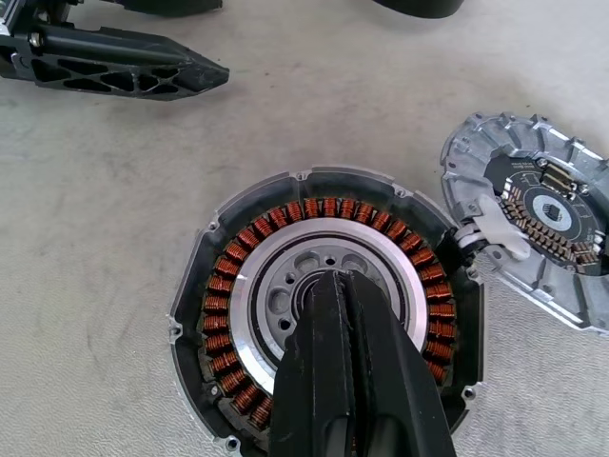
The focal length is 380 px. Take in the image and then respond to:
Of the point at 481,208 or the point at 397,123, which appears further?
the point at 397,123

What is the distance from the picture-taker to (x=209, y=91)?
0.18 meters

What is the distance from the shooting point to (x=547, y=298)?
10.7 centimetres

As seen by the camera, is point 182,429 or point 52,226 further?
point 52,226

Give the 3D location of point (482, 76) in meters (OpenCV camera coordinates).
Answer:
(0.090, -0.074, 0.181)

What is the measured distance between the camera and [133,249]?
0.480 feet

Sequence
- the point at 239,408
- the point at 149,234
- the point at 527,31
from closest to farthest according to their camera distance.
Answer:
the point at 239,408 → the point at 149,234 → the point at 527,31

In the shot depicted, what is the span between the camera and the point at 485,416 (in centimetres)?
11.9

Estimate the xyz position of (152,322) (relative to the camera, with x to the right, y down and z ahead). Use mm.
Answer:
(-53, 34, 134)

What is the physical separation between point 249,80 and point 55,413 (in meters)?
0.16

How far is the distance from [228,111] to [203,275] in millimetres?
90

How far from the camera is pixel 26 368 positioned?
12.9 centimetres

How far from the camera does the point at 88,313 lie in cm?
13.6

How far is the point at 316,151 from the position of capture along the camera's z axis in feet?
0.54

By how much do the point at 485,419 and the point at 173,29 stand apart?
8.99 inches

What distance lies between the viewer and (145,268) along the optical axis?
143 millimetres

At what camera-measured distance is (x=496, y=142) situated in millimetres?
141

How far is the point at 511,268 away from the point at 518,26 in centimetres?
15.8

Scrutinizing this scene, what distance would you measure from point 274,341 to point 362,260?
1.43 inches

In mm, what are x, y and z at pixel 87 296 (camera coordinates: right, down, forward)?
(-80, 26, 139)

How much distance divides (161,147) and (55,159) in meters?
0.05

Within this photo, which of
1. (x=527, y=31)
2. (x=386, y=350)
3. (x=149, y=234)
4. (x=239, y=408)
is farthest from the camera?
(x=527, y=31)
